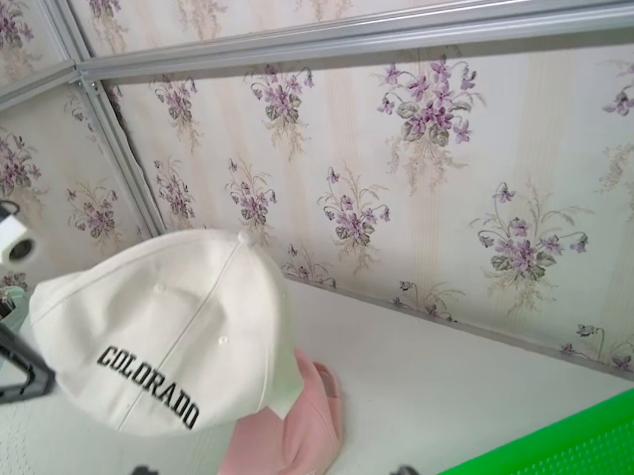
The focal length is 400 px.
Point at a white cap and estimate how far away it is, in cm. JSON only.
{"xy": [163, 332], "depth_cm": 27.7}
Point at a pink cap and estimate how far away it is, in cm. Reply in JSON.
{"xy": [282, 453], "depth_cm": 43.5}
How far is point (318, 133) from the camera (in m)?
0.596
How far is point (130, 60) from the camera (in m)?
0.673
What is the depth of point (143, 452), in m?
0.281
